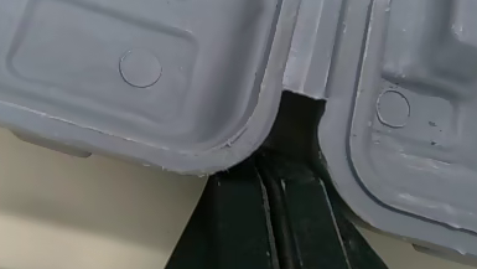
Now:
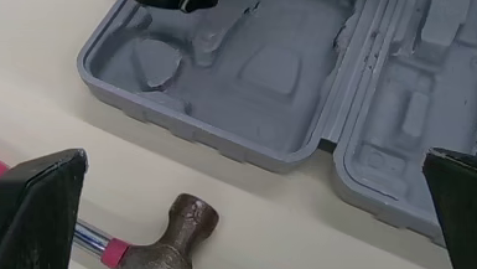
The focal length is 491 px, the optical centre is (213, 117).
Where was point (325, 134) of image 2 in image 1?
[291, 78]
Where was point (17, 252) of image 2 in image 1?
on the gripper
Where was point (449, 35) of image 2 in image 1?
out of view
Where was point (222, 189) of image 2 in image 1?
[53, 244]
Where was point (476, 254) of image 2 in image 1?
on the gripper
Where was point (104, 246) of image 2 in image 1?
out of view
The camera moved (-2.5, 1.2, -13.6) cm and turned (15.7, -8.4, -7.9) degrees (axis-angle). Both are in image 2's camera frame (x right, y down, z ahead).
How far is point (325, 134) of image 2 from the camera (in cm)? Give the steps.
Same point in image 1: (291, 78)
Lens distortion: small
With the camera's turn undone = (291, 78) rotated by (-15.7, 8.4, 7.9) degrees = (365, 232)
Shift in y = 232 - 134 = 98 px
Pixels from centre = 232 - 117 = 115 px
Depth = (focal length × move down - pixels from centre × move ahead) / shift = (491 × 1.2 - 115 × (-13.6)) / 98 = (589.2 - (-1564)) / 98 = 2153.2 / 98 = 22.0 cm
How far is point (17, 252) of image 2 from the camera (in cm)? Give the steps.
Same point in image 1: it moves with the camera, so can't triangulate
Estimated depth ≈ 6.7 cm
